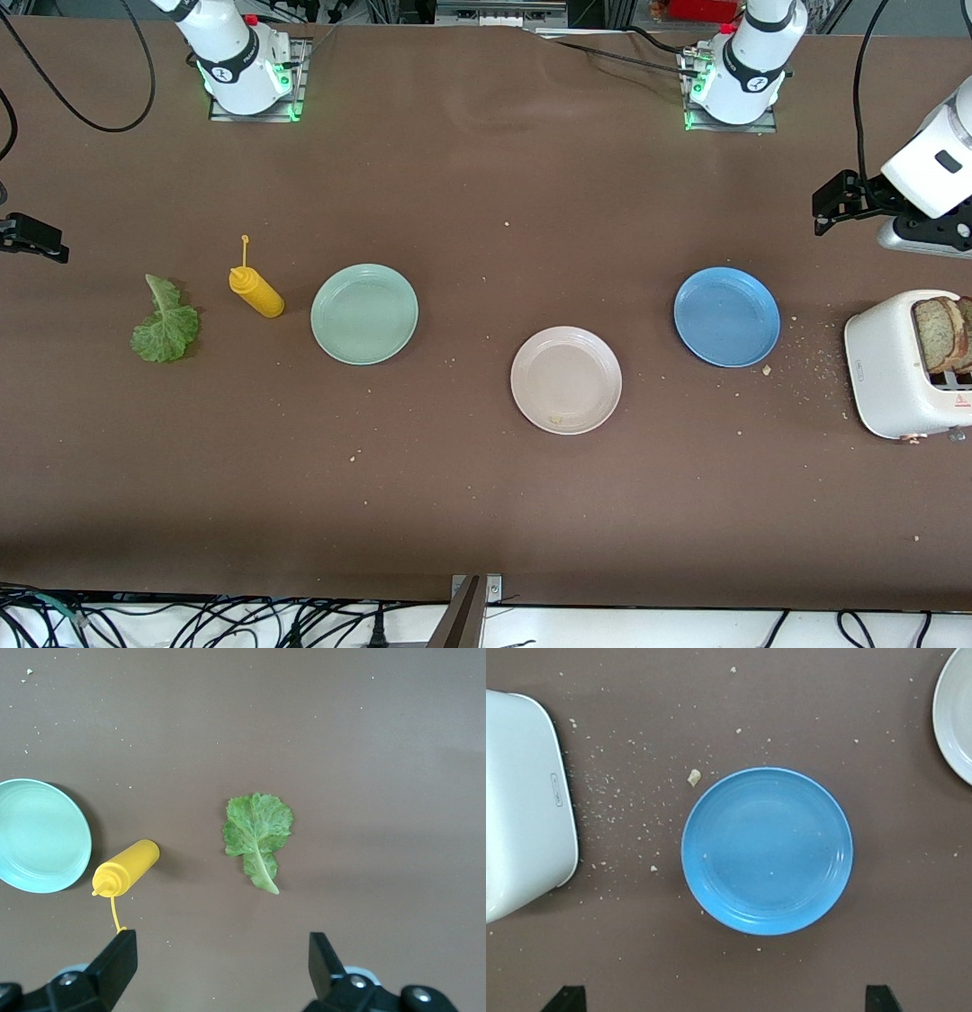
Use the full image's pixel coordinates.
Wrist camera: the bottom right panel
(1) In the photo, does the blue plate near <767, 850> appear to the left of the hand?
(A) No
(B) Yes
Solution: A
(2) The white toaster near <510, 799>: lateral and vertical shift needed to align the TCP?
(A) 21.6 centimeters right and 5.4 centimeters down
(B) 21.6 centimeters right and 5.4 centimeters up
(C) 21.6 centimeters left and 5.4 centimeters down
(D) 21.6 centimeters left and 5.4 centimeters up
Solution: D
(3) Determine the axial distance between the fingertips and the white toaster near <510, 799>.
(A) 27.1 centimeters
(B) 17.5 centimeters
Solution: A
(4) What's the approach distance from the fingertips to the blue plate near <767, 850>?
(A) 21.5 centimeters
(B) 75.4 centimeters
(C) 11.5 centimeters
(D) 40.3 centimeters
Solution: D
